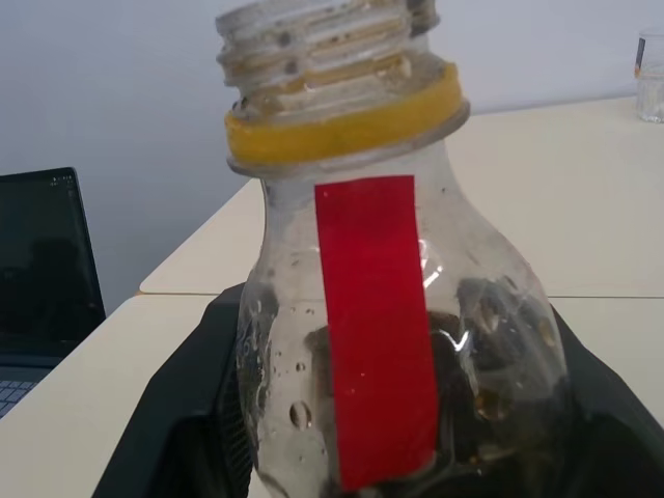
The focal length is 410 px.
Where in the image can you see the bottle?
(363,291)

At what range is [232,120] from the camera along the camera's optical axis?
0.217ft

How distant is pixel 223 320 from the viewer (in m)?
0.073

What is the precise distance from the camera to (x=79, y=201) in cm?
43.5

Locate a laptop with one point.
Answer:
(48, 270)

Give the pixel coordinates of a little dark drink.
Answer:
(489,384)

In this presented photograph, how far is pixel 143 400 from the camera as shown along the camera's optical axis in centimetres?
6.1

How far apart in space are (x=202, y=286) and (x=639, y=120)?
0.437m

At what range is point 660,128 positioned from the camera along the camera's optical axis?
0.372 meters

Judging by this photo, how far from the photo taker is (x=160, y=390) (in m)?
0.062

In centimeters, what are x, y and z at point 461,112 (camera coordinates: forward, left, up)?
(6.6, -2.1, 2.2)

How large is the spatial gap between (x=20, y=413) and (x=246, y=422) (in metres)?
0.198

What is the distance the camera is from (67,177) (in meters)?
0.424

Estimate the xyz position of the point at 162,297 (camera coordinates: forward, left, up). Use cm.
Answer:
(27.7, 11.5, -3.2)

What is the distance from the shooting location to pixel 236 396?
0.065 meters
